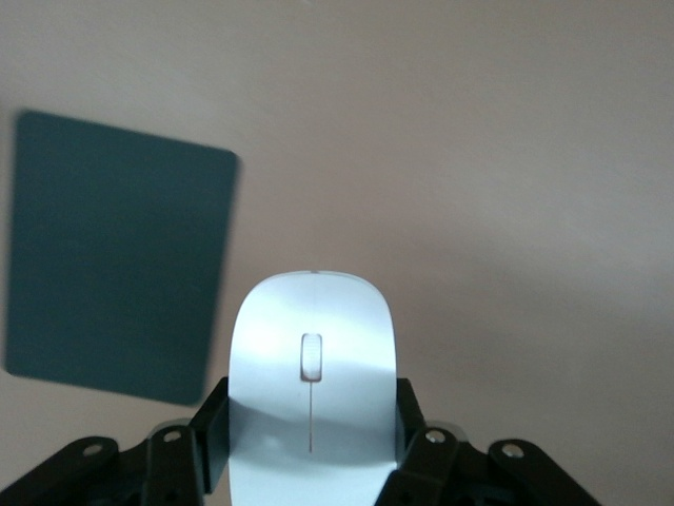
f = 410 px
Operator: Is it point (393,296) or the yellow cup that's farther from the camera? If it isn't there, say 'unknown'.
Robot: unknown
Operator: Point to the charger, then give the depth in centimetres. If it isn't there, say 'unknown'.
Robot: unknown
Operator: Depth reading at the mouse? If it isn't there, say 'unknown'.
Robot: 13.3 centimetres
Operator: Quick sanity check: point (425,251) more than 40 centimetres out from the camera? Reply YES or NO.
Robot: NO
